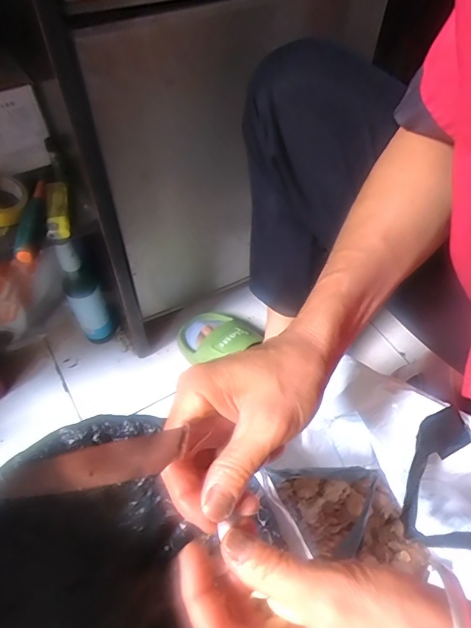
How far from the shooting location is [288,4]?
1.650ft

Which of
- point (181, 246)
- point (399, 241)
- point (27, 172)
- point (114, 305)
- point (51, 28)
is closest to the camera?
point (399, 241)

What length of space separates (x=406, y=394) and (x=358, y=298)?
0.14 metres

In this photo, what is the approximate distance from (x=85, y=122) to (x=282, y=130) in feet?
0.60

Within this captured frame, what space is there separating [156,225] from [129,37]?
0.23 meters

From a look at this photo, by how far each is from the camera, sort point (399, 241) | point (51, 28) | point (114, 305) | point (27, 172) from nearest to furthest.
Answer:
point (399, 241) < point (51, 28) < point (27, 172) < point (114, 305)

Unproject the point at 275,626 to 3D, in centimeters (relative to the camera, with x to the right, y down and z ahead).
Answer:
(2.0, 15.4, 20.2)

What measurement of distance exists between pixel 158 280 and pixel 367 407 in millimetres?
397

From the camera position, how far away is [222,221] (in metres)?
0.67

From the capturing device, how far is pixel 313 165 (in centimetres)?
40.2

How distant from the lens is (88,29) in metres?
0.39

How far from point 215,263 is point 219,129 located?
0.22 metres

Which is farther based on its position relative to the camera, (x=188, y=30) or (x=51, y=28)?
(x=188, y=30)

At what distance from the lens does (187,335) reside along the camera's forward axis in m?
0.69

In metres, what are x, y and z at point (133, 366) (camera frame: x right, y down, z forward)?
(-0.164, 0.085, 0.689)

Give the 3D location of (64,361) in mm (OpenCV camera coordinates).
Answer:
(-274, 77, 686)

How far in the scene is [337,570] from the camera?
18.3 cm

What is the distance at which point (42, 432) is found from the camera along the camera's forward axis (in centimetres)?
62.4

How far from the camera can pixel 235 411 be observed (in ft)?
0.77

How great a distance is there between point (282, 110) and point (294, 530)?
0.36m

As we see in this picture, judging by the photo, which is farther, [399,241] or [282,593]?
[399,241]

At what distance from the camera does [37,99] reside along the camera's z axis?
1.446 feet
